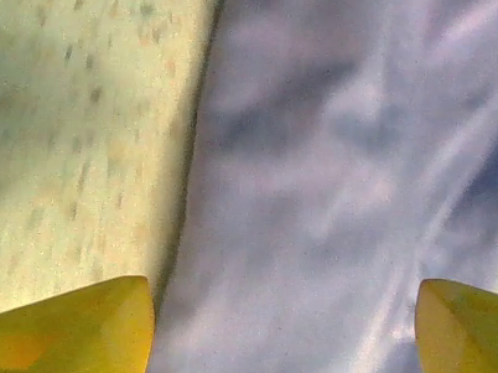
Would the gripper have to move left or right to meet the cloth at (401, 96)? right
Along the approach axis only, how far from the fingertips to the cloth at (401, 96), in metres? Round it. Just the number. 0.08
